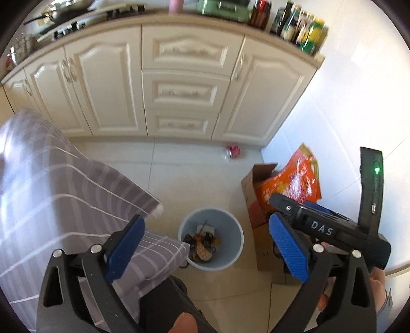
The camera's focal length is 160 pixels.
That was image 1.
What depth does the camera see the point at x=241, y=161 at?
about 42.7 inches
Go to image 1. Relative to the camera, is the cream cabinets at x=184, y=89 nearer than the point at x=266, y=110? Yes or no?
yes
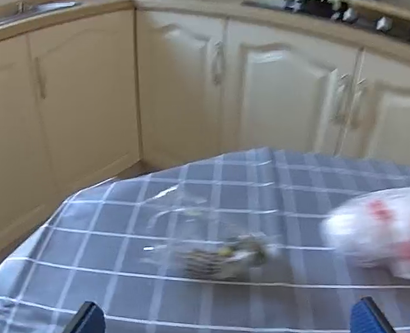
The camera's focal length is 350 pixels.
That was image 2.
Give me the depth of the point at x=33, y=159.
about 41.9 inches
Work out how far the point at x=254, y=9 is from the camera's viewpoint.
about 35.7 inches
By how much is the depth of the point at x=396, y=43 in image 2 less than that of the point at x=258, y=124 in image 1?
7.8 inches
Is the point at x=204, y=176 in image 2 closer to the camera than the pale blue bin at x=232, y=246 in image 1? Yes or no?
yes
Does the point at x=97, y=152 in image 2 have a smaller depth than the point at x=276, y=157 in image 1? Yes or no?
no
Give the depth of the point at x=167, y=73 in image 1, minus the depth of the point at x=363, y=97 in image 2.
-9.3 inches
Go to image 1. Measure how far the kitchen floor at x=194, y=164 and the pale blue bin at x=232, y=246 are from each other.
about 22.1 inches
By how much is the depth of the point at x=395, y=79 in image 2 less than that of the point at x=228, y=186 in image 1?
8.6 inches
